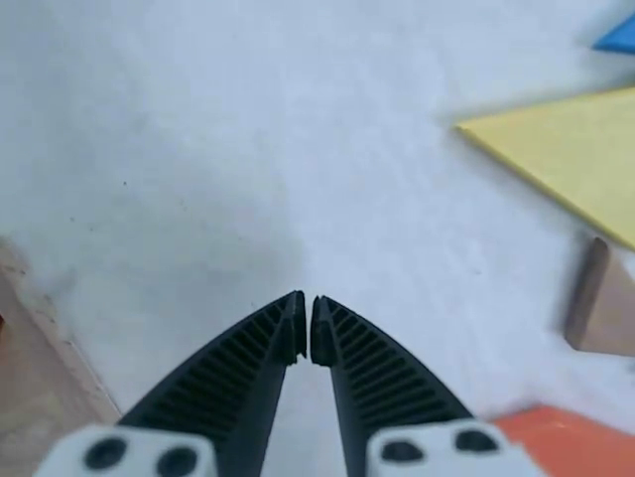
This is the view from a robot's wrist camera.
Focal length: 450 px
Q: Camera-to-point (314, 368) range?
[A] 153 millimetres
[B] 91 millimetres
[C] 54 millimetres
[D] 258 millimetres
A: A
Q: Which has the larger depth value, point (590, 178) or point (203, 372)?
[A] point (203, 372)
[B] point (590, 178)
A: B
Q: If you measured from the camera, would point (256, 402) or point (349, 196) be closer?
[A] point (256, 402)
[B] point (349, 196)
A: A
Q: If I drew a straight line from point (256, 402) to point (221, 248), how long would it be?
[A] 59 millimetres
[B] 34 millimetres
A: A
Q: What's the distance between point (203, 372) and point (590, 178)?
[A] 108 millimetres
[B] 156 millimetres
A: A
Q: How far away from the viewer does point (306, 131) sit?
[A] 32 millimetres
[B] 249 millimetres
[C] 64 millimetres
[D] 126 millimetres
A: D
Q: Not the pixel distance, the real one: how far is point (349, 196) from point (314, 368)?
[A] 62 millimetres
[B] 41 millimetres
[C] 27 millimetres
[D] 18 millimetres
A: A
